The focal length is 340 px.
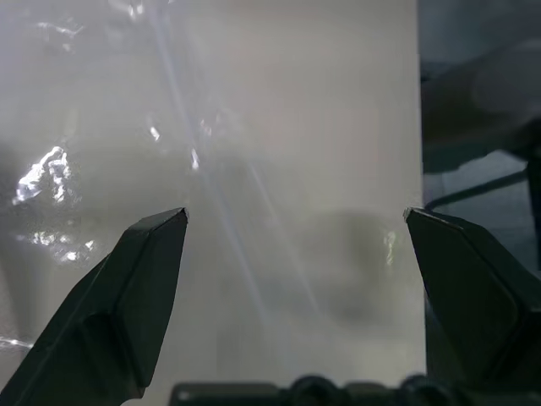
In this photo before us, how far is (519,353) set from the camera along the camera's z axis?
2.41 inches

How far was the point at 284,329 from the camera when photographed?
13.3 cm

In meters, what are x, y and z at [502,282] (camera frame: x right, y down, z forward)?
(0.045, 0.015, 0.063)

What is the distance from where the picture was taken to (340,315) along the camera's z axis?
13.4cm

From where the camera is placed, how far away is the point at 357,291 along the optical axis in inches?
5.37

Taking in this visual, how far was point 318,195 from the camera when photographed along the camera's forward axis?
5.79 inches

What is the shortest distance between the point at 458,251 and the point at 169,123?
133mm

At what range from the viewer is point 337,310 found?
0.14m

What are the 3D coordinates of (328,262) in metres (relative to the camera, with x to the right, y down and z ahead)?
(0.025, 0.025, 0.140)

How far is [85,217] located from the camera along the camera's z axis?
0.15 metres

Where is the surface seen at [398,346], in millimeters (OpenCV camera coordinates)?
(50, 56, 130)

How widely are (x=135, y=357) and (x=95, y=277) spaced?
18 mm

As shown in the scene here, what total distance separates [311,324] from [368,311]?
24 millimetres

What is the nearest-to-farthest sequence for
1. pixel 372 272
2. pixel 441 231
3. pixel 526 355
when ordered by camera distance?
pixel 526 355, pixel 441 231, pixel 372 272

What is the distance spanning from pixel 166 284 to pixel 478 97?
30.5cm

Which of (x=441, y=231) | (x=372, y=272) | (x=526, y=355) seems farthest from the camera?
(x=372, y=272)

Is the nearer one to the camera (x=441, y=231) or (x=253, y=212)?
(x=441, y=231)

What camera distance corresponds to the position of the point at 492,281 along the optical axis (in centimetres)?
6.5

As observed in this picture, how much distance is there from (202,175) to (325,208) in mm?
57

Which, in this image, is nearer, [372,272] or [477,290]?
[477,290]

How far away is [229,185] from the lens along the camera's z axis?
0.15 m

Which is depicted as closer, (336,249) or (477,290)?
(477,290)
